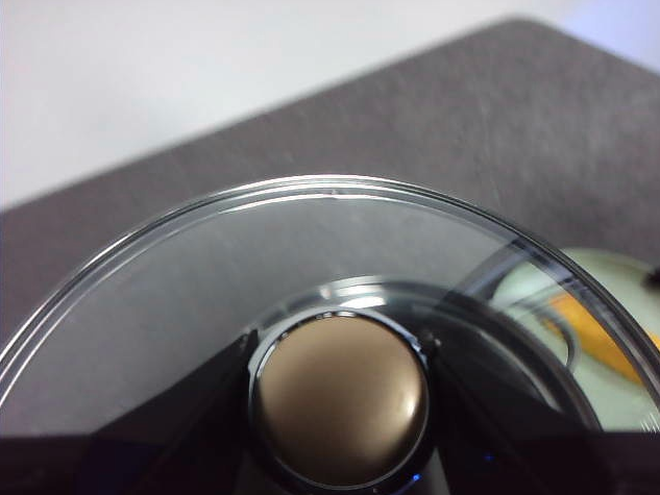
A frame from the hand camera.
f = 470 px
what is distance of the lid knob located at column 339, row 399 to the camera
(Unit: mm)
98
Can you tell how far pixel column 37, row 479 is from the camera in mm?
53
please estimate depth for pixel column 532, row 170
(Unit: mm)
620
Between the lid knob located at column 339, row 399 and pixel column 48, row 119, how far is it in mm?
631
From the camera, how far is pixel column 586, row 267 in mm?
488
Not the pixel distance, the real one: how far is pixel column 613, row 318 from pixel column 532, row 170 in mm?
505
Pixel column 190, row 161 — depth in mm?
687
